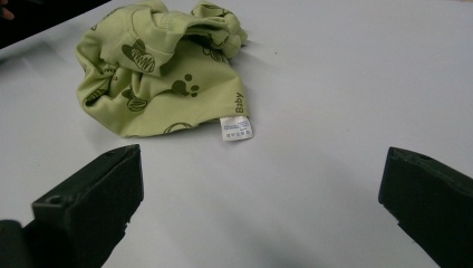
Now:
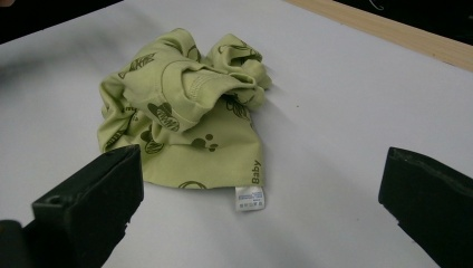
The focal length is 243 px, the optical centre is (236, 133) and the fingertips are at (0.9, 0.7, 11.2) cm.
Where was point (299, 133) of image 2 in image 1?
[280, 72]
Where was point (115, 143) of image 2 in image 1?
[96, 101]
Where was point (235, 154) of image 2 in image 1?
[217, 92]
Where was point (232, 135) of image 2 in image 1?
[211, 73]
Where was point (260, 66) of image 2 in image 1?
[233, 18]
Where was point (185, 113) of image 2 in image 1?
[159, 45]
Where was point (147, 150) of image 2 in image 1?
[130, 107]
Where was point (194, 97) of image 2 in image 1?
[165, 29]
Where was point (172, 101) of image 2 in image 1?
[144, 36]
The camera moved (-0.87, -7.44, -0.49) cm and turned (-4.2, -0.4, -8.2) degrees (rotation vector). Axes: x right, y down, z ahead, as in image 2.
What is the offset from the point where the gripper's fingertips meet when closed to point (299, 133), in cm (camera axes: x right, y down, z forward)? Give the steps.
In image 1: (280, 72)
Lens distortion: small
Without the rotation = (280, 72) rotated by (4.2, 0.4, 8.2) degrees = (292, 60)
Shift in y = 60 - 133 = -73 px
Pixels from centre = 60 - 133 = -73 px
Depth = (focal length · move down - pixels from centre · move ahead) / shift = (243 · (-7.44) - (-73) · (-0.49)) / (-73) = (-1807.92 - 35.77) / (-73) = -1843.69 / (-73) = 25.3 cm
Right of the camera = (x - centre x) · depth / focal length = (299 - 236) · 25.3 / 243 = 6.6 cm
Down from the camera = (y - centre y) · depth / focal length = (133 - 133) · 25.3 / 243 = 0.0 cm
From the fingertips = (right, down, depth) - fingertips = (6.6, 0.0, 25.3) - (0.9, 0.7, 11.2) = (5.7, -0.7, 14.1) cm
Between the fingers? no
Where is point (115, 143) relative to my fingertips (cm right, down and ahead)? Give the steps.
In image 1: (96, 101)
Lens distortion: small
Without the rotation = (96, 101) rotated by (4.2, 0.4, 8.2) degrees = (103, 63)
Shift in y = 63 - 143 = -80 px
Pixels from centre = 63 - 133 = -70 px
Depth = (focal length · move down - pixels from centre · move ahead) / shift = (243 · (-7.44) - (-70) · (-0.49)) / (-80) = (-1807.92 - 34.3) / (-80) = -1842.22 / (-80) = 23.0 cm
Right of the camera = (x - centre x) · depth / focal length = (115 - 236) · 23.0 / 243 = -11.5 cm
Down from the camera = (y - centre y) · depth / focal length = (143 - 133) · 23.0 / 243 = 0.9 cm
From the fingertips = (right, down, depth) - fingertips = (-11.5, 0.9, 23.0) - (0.9, 0.7, 11.2) = (-12.4, 0.2, 11.8) cm
Between the fingers? no
